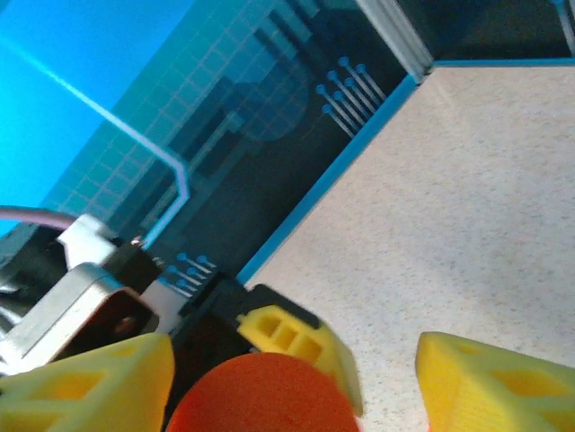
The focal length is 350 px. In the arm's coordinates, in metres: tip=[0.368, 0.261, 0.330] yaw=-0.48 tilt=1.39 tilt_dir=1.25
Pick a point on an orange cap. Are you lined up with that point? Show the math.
Orange cap: pixel (260, 401)
Going straight down, the gripper lands at: (296, 352)
Gap right in the picture ≈ -0.010 m
Gap up in the picture ≈ -0.011 m
Picture right, in the arm's axes = (cos(yaw), sin(yaw)) = (cos(-0.48), sin(-0.48)) = (0.887, -0.462)
Picture up, in the arm's axes = (-sin(yaw), cos(yaw)) = (0.462, 0.887)
Move = gap right * picture right + gap up * picture up = -0.010 * (0.887, -0.462) + (-0.011) * (0.462, 0.887) = (-0.014, -0.005) m
New position = tip + move = (0.368, 0.261) + (-0.014, -0.005) = (0.354, 0.256) m
Distance to move = sqrt((-0.014)^2 + (-0.005)^2) = 0.015 m
Lined up (within 0.02 m)? 0.015 < 0.02, so yes
